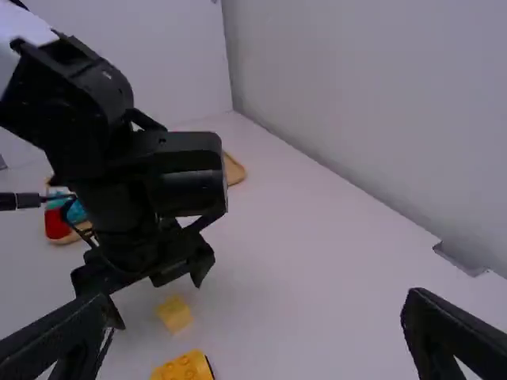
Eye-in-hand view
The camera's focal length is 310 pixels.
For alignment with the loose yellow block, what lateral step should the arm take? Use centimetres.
9.8 cm to the left, approximately.
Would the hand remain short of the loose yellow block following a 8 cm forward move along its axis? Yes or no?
Yes
